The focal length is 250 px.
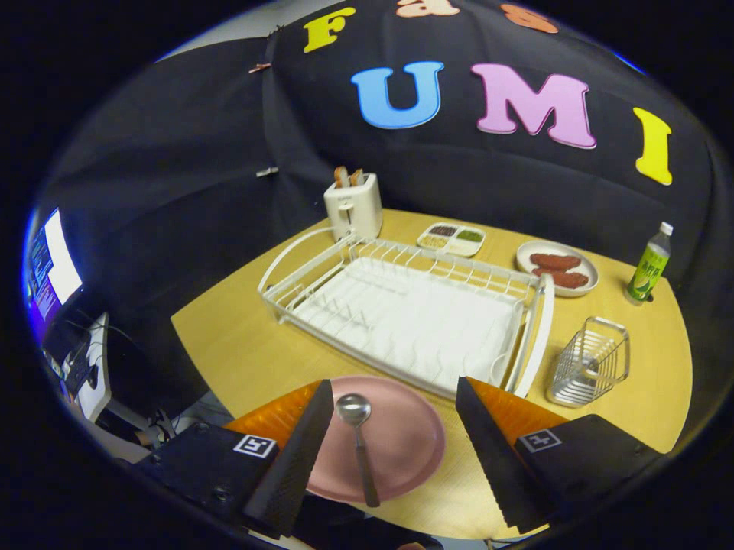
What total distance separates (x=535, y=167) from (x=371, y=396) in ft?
2.396

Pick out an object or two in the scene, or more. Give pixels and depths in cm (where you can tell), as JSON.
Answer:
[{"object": "wire basket", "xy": [591, 363]}, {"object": "green bottle", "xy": [651, 268]}, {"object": "white rack", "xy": [404, 313], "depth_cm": 40.0}, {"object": "worktop", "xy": [237, 343], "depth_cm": 40.5}, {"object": "spoon", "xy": [358, 444], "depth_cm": 22.1}, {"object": "divided tray", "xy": [452, 238], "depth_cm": 58.6}]

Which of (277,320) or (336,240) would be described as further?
(336,240)

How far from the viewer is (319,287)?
1.647 feet

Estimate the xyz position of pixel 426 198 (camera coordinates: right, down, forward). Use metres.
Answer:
(0.190, -0.295, 0.779)

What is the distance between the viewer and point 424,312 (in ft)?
1.286

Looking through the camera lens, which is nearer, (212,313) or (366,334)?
(366,334)

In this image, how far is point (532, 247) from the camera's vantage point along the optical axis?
0.501m

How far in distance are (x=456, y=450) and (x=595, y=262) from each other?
599mm

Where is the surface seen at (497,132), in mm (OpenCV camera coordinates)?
(342, -463, 516)

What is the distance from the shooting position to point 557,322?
321mm

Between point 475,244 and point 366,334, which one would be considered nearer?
point 366,334

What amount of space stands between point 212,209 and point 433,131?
0.840 metres

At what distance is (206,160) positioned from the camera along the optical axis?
71.2cm

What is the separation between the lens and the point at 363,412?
0.252m

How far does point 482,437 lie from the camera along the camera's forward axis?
79 mm

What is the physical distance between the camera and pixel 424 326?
0.367 meters

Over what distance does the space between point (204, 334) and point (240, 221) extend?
64.1cm
